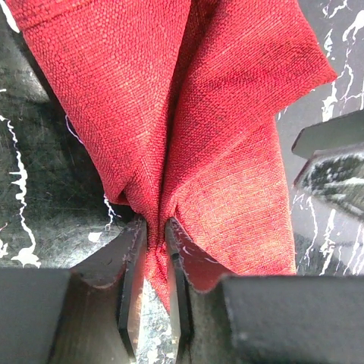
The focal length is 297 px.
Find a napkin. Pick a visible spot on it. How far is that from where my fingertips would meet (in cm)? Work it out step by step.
Where the fingertips would meet: pixel (154, 223), depth ~ 14.9 cm
Napkin: pixel (218, 136), depth ~ 11.1 cm
Ahead = object depth - fingertip depth = 11.1 - 14.9 = -3.8 cm
Right of the fingertips ~ 2.4 cm
Down from the fingertips ~ -3.7 cm
Total distance = sqrt(ahead**2 + right**2 + down**2) = sqrt((-3.8)**2 + 2.4**2 + (-3.7)**2) = 5.8 cm
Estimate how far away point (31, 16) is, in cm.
8.6
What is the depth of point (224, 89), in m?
0.108
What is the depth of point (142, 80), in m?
0.096
